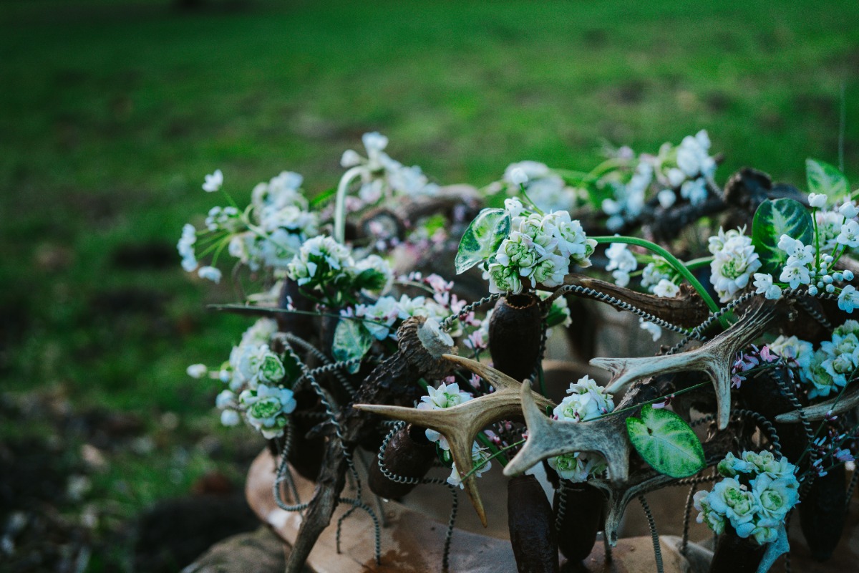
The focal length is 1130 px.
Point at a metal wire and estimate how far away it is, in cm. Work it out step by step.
Location: (620, 305)
Opposite edges: (565, 284), (691, 332)
Size in pixels = √((691 − 565)² + (332 − 284)²) = 135 px
Physical size ≈ 9.8 cm
Depth = focal length × physical size / size in pixels = 1130 × 9.8 / 135 = 82.0 cm
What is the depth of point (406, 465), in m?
0.829
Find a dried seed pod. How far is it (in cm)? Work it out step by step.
Location: (824, 513)
Opposite edges: (817, 559), (833, 468)
Size in pixels = √((833 − 817)² + (559 − 468)²) = 92 px
Physical size ≈ 7.0 cm
Depth = focal length × physical size / size in pixels = 1130 × 7.0 / 92 = 86.0 cm
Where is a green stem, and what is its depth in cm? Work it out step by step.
Location: (671, 262)
Opposite edges: (593, 238), (717, 305)
Size in pixels = √((717 − 593)² + (305 − 238)²) = 141 px
Physical size ≈ 10.5 cm
Depth = focal length × physical size / size in pixels = 1130 × 10.5 / 141 = 84.1 cm
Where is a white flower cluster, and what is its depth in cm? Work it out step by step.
Location: (253, 383)
Opposite edges: (246, 330), (265, 437)
Size in pixels = √((265 − 246)² + (437 − 330)²) = 109 px
Physical size ≈ 8.7 cm
Depth = focal length × physical size / size in pixels = 1130 × 8.7 / 109 = 90.2 cm
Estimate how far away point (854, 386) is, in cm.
83.7
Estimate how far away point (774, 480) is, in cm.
77.9
